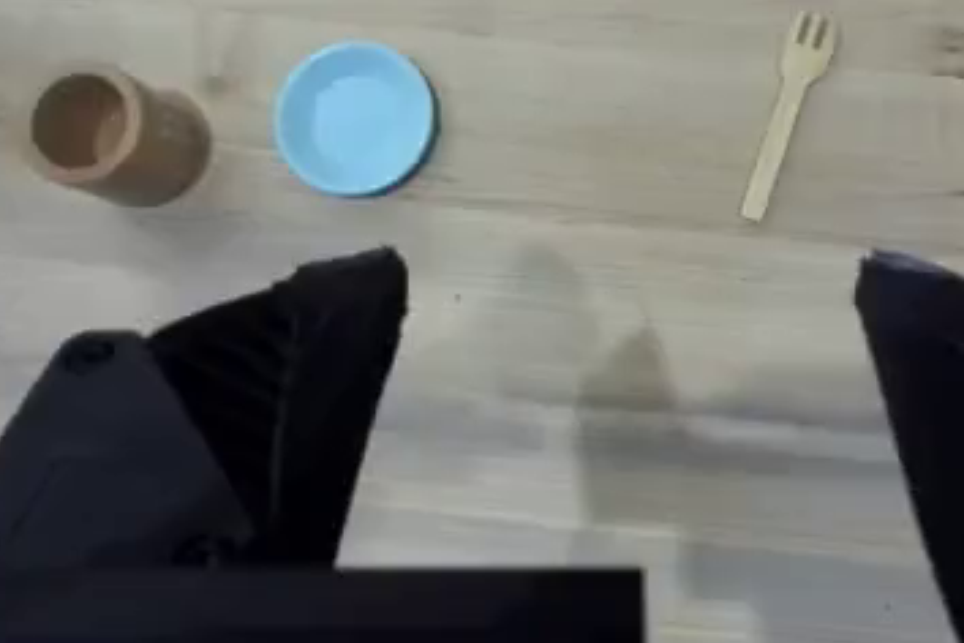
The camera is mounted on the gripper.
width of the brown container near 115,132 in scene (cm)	5.3
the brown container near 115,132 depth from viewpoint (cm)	48.0
